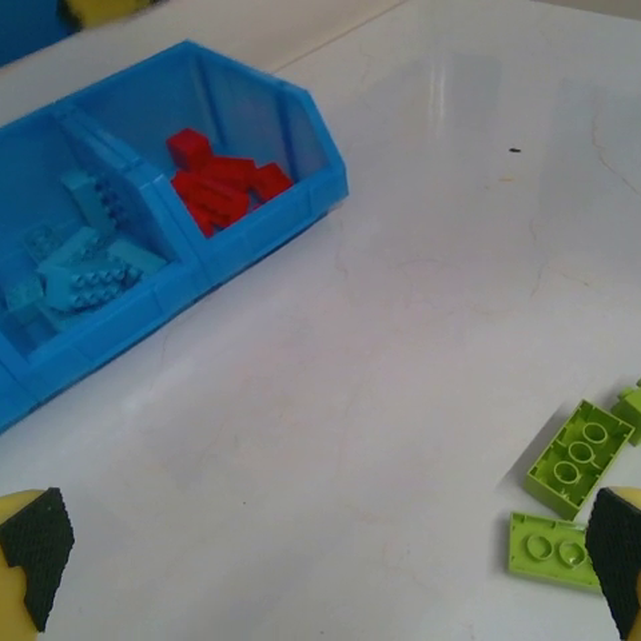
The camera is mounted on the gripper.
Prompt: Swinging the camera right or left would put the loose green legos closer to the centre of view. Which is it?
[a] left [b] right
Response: [b] right

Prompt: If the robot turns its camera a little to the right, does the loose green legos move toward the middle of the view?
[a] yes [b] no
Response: [a] yes

